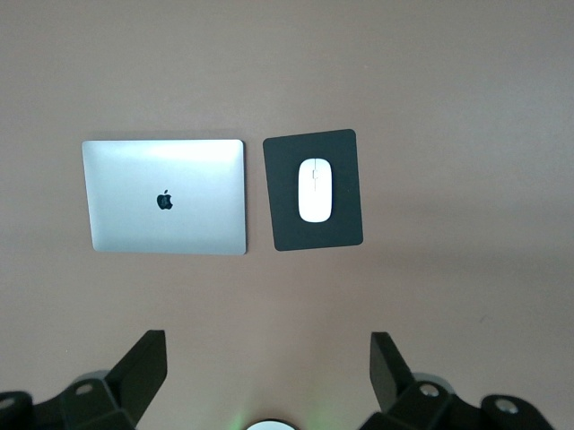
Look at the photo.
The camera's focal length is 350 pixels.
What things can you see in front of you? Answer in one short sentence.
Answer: I can see a closed silver laptop, a white mouse on a dark mouse pad, my two black gripper fingers and part of a white round object at the bottom edge.
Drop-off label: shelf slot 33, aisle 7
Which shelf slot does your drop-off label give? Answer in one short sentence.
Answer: The label gives shelf slot 33.
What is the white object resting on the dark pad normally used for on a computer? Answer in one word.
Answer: Pointing
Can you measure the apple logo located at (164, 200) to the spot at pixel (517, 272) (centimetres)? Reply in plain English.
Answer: In the real scene, the apple logo located at (164, 200) and the spot at pixel (517, 272) are separated by 65.8 centimetres, point to point.
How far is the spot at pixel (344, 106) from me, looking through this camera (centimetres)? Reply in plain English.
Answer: From the lens, the spot at pixel (344, 106) is about 59.7 centimetres away.
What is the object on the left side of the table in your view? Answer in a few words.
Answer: A closed silver laptop
